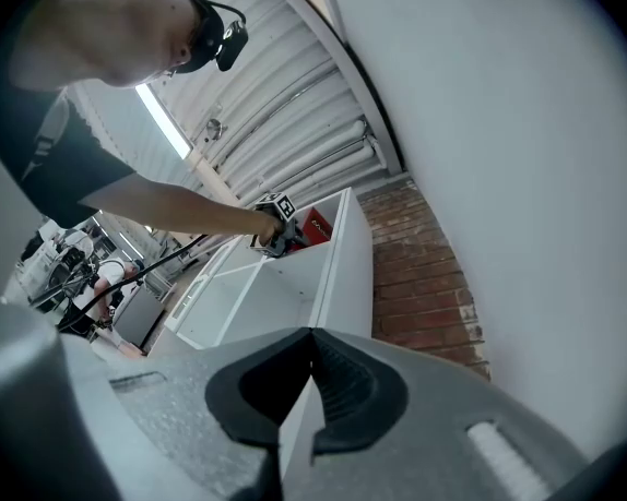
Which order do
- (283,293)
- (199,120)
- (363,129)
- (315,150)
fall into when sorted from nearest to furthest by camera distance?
(283,293)
(363,129)
(315,150)
(199,120)

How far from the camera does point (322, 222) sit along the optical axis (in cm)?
65.0

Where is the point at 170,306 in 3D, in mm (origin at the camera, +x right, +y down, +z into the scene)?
(-2613, 1055, 2412)

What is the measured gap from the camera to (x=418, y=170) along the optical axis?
74.8 cm

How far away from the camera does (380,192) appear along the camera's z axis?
1.125 m

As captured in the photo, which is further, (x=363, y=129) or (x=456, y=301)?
(x=363, y=129)

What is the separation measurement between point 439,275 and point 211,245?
291.4 cm

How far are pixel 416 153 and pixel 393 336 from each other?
80.5 centimetres

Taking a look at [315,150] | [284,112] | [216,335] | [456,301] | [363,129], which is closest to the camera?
[456,301]

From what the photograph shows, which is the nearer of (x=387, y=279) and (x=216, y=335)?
(x=387, y=279)

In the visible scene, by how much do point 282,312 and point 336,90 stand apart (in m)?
1.641

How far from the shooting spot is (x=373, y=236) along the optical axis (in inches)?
32.67

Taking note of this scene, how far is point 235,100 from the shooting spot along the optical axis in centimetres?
120.9

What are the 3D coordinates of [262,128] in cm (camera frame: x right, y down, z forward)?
(-52.0, -124.2, 139.6)

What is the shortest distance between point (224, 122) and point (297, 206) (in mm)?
1305

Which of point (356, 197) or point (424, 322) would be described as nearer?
point (424, 322)

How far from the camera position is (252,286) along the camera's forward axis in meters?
0.487

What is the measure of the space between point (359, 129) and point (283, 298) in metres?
1.124

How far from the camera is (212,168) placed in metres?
1.852

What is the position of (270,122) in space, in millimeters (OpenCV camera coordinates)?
(-428, -1259, 1343)

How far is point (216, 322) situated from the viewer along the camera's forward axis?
0.734 meters

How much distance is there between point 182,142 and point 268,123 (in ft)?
2.976

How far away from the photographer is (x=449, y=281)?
0.454 metres
